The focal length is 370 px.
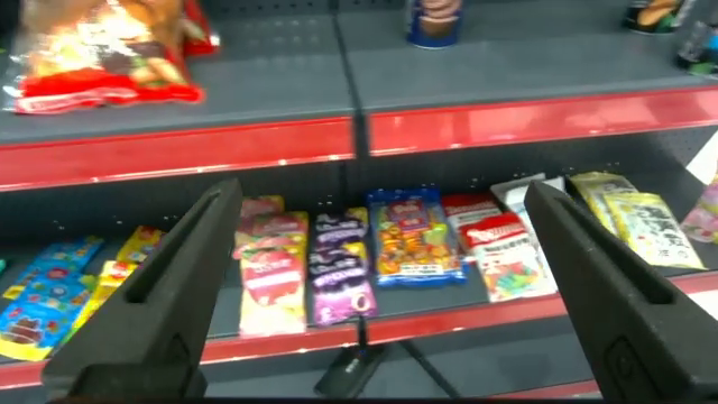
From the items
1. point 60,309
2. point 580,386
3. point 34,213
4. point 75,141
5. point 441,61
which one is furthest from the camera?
point 580,386

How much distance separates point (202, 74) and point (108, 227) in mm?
529

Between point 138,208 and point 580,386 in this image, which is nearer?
point 138,208

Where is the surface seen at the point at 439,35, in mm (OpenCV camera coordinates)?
(95, -211, 438)

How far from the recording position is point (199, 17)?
448 mm

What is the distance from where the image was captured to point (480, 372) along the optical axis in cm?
94.2

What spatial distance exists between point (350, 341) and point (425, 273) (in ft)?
0.577

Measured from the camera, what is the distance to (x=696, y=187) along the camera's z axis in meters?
0.860

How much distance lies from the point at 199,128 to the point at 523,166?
0.717m

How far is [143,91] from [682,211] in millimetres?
1025

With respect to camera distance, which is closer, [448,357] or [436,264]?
[436,264]

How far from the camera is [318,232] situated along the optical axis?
74.7 centimetres

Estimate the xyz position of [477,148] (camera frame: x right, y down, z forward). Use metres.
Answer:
(0.249, -0.135, 0.781)

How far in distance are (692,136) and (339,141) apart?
942mm

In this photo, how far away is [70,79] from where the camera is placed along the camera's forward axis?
0.355 meters

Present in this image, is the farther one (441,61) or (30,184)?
(441,61)

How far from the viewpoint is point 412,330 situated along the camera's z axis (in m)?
0.644

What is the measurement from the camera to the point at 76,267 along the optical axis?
2.269ft

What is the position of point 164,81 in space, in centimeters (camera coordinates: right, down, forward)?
(-19.3, -13.0, 36.3)

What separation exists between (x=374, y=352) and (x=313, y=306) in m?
0.374

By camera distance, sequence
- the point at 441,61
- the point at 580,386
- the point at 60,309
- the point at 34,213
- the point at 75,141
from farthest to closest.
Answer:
the point at 580,386 → the point at 34,213 → the point at 60,309 → the point at 441,61 → the point at 75,141

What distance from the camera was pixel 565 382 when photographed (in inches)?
36.51

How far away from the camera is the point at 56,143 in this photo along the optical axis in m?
0.330
